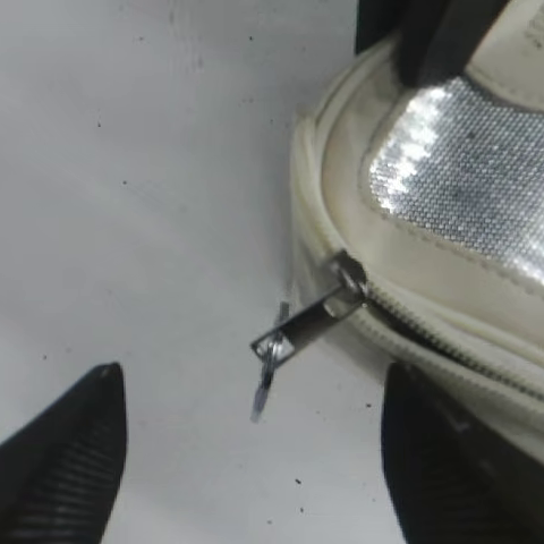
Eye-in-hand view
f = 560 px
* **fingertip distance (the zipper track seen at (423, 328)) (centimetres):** 4.0
